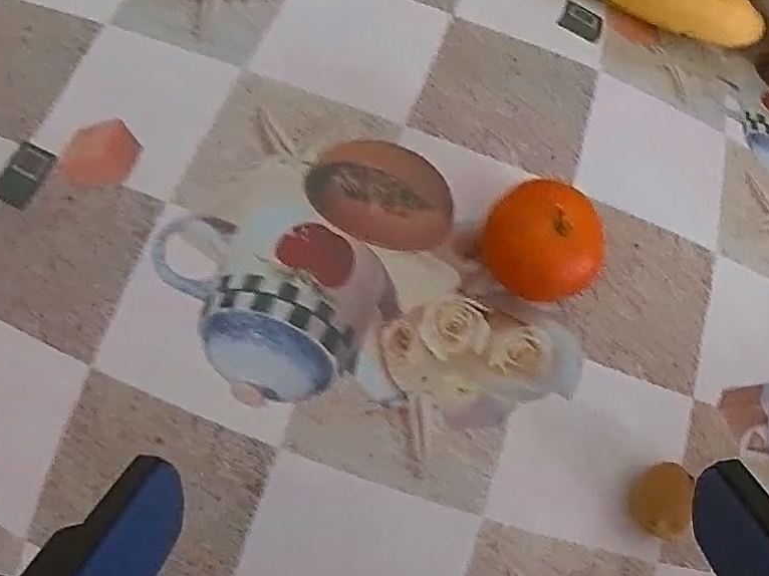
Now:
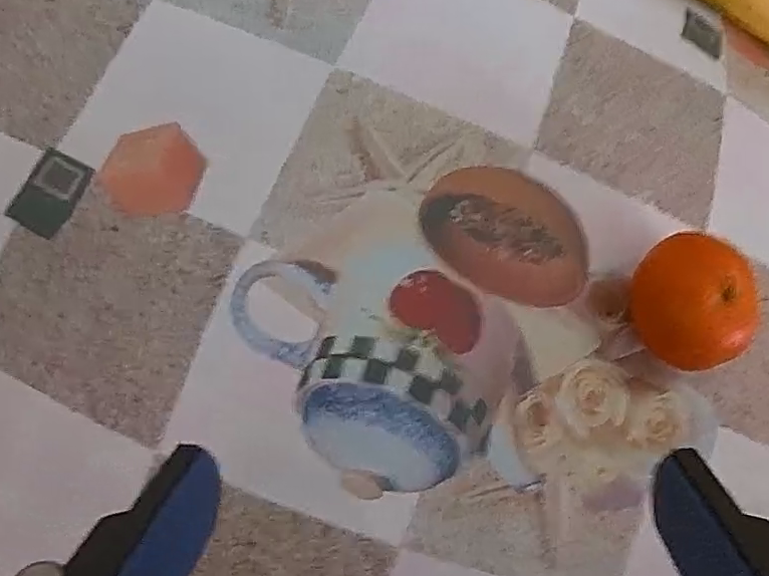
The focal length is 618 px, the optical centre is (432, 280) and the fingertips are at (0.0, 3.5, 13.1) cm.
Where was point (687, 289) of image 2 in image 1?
[524, 224]
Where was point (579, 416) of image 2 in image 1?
[440, 343]
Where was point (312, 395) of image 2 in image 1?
[211, 321]
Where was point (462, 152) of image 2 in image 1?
[343, 130]
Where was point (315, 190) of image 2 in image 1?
[222, 164]
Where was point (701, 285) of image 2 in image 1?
[534, 219]
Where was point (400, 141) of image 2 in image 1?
[291, 124]
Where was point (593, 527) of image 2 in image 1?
[456, 442]
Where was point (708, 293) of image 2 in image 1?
[540, 226]
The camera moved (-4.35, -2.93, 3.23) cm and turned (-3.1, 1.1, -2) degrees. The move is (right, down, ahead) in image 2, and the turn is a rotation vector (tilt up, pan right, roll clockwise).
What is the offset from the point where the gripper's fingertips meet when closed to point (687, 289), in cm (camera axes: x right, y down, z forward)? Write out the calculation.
Match in image 1: (524, 224)
Lens distortion: too large to triangulate
Depth by eye ≈ 15.6 cm
Right of the camera ≈ 6.9 cm
Down from the camera ≈ 0.2 cm
Offset = (right, down, depth) − fingertips = (6.9, 0.2, 15.6) − (0.0, 3.5, 13.1) = (6.9, -3.3, 2.5) cm
Between the fingers? no
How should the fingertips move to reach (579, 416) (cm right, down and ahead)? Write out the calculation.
Match in image 1: (440, 343)
Lens distortion: small
Without the rotation = (440, 343) rotated by (3.1, -1.1, 2) degrees = (427, 309)
Shift in x = 427 − 579 = -152 px
Pixels from centre = 427 − 432 = -5 px
Depth = (focal length × move right − pixels from centre × move ahead) ÷ shift = (618 × (-4.35) − (-5) × 3.23) ÷ (-152) = (-2688.3 − (-16.15)) ÷ (-152) = -2672.15 ÷ (-152) = 17.6 cm
Right of the camera ≈ 4.4 cm
Down from the camera ≈ 4.0 cm
Offset = (right, down, depth) − fingertips = (4.4, 4.0, 17.6) − (0.0, 3.5, 13.1) = (4.4, 0.5, 4.5) cm
Between the fingers? no
